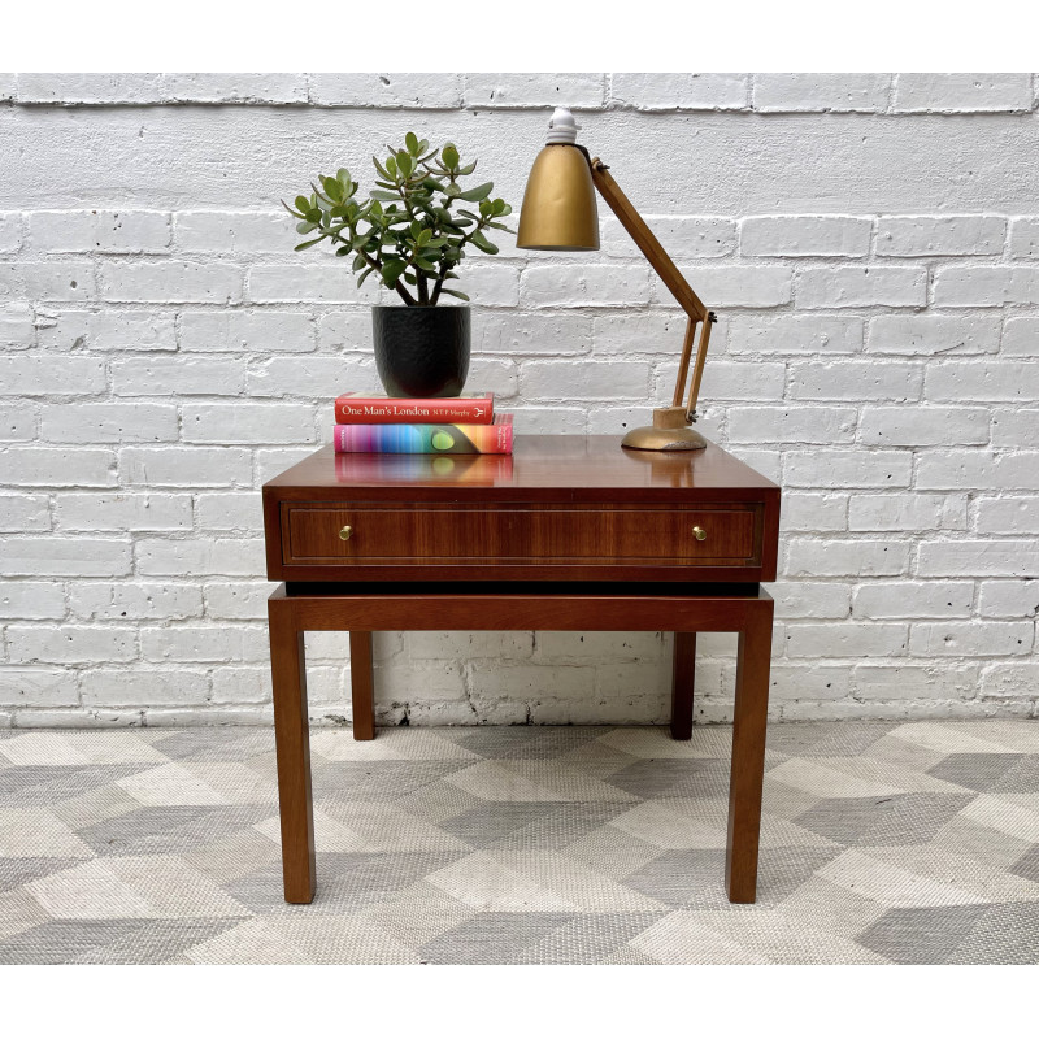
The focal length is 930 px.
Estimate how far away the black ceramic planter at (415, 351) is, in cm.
144.4
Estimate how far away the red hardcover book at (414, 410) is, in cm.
139.2
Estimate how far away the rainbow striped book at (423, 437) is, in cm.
139.2
